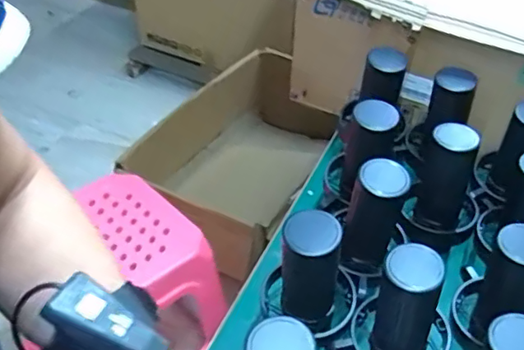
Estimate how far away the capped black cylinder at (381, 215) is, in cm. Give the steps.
Edges: (392, 159), (350, 268)
Physical size ≈ 12.6 cm
Size in the image = √((392 − 350)² + (268 − 159)²) = 117 px
Focal length ≈ 550 px
Distance from the camera = focal length × physical size ÷ size in the image = 550 × 12.6 ÷ 117 = 59.2 cm
